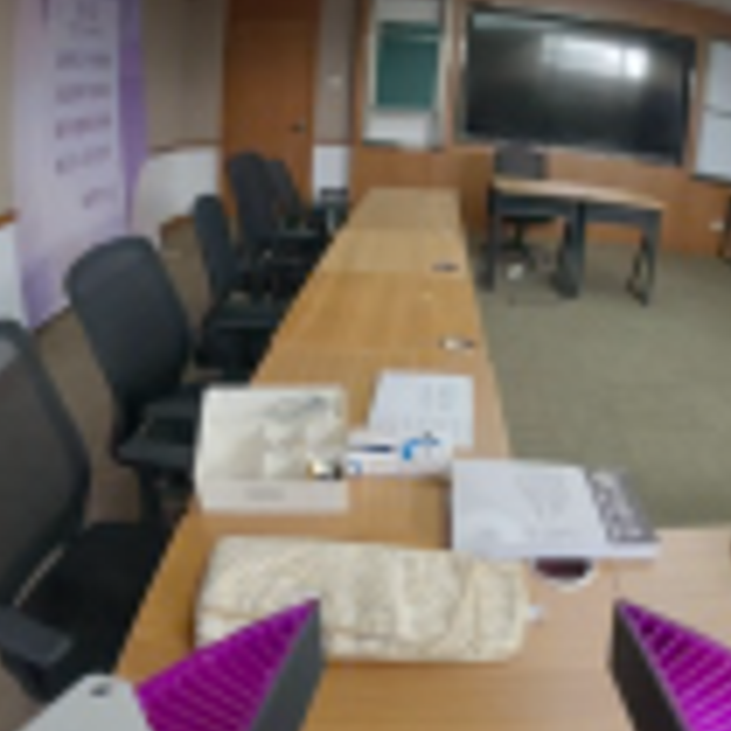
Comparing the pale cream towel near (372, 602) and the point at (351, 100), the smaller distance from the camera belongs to the pale cream towel near (372, 602).
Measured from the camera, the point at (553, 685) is 56 centimeters away.
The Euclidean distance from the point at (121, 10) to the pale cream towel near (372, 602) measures 456 centimeters.
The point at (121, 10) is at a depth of 365 centimeters.
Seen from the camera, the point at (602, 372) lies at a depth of 303 centimeters.
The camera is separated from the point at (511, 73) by 511 centimeters.
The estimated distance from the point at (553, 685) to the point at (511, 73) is 560 centimeters.
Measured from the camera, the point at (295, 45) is 526 centimeters away.
